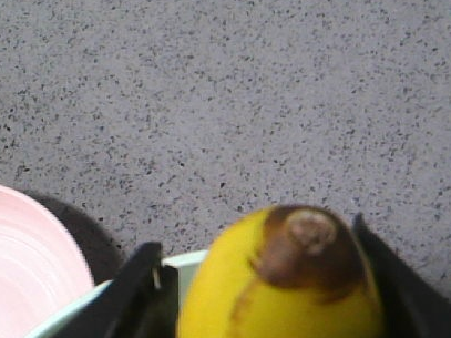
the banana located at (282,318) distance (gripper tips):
4.0 centimetres
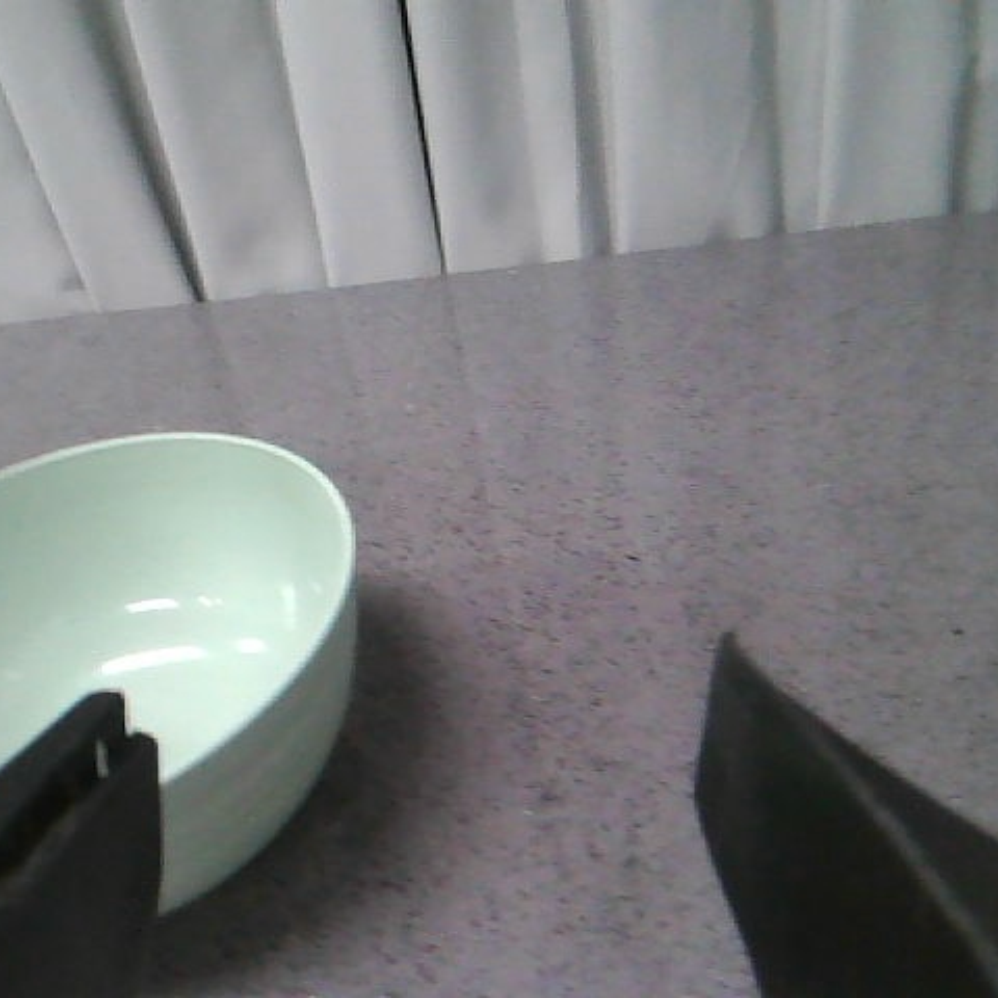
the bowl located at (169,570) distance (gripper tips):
32.9 centimetres
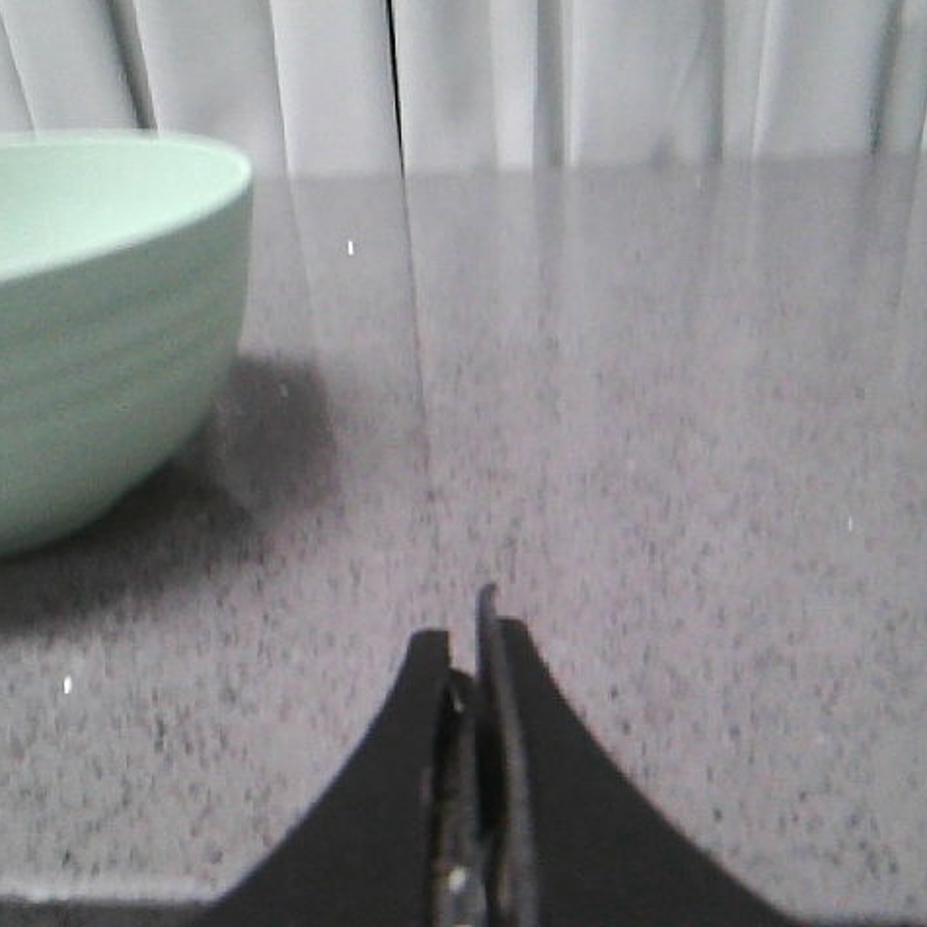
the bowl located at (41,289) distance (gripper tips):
15.5 centimetres
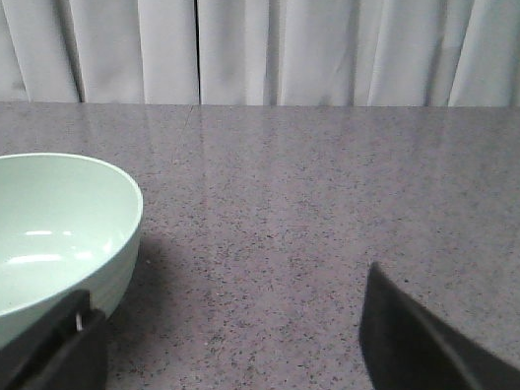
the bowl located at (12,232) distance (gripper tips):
35.2 centimetres
